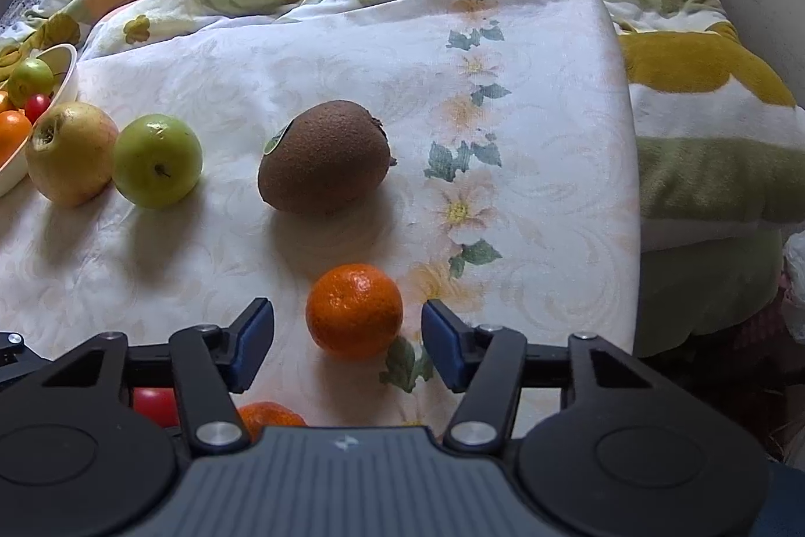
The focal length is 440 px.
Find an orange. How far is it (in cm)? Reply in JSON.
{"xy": [354, 303], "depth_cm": 14.9}
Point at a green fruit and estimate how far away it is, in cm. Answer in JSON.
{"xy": [157, 153], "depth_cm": 20.7}
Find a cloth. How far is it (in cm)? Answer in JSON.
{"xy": [506, 208], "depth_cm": 18.0}
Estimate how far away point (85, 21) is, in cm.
84.9
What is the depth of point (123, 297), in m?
0.211
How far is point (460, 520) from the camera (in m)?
0.039
